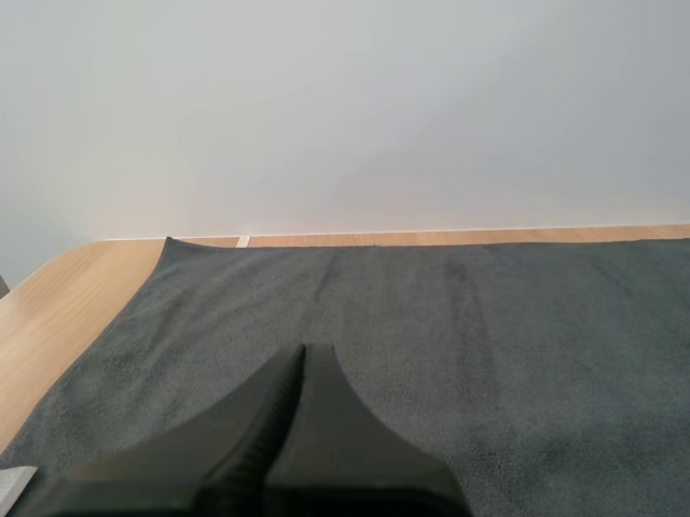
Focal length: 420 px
### Distance of the spot at (138, 149) from the lens, in cm? Number only.
45.2

### What is the depth value of the spot at (396, 208), in cm? Number only.
48.3

### am i right that the spot at (518, 354) is further from camera than the spot at (142, 124)
Return a boolean.
False

### Give me the depth of the spot at (73, 101). [cm] Number only.
42.7

### I want to know how far the spot at (644, 145) is from the spot at (142, 124). [cm] Number only.
52.6

### Estimate the true distance between the spot at (288, 294) and the spot at (138, 149). [cm] Number only.
23.7

### Estimate how far from the lens the spot at (644, 145) is. [cm] Number only.
43.7

